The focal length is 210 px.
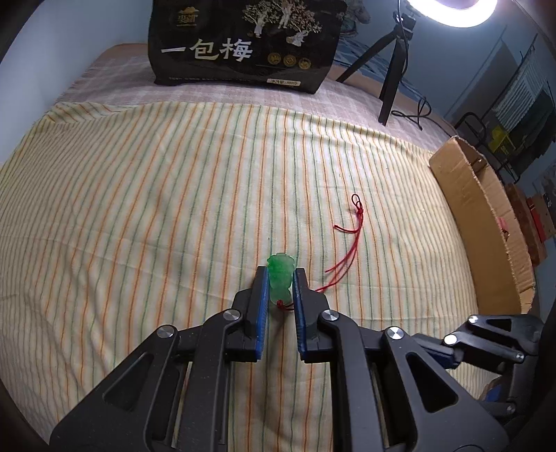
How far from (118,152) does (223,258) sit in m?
0.13

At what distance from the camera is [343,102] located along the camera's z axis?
28.1 cm

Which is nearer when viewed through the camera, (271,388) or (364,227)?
(271,388)

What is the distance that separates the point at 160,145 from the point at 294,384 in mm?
202

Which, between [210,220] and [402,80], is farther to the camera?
[402,80]

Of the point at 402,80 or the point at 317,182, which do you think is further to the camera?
the point at 402,80

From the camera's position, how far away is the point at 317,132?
213mm

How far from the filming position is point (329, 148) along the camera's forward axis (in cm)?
20.3

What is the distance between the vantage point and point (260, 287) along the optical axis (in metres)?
0.09

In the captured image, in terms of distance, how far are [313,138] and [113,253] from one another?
200 mm

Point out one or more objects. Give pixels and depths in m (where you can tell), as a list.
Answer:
- black snack bag [243, 42]: 0.190 m
- striped cloth [139, 209]: 0.125 m
- green jade pendant [280, 278]: 0.115 m
- cardboard box [483, 216]
- black tripod [393, 66]: 0.236 m

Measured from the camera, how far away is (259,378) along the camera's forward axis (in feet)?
0.32

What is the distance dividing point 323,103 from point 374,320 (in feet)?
0.88

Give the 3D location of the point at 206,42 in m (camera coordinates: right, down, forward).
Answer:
(-0.085, -0.209, 0.178)

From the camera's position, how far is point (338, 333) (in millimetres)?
65

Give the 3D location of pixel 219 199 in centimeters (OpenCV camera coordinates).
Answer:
(-4.1, -1.4, 14.6)

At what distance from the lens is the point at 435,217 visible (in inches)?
8.00

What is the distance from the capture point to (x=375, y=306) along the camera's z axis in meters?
0.14
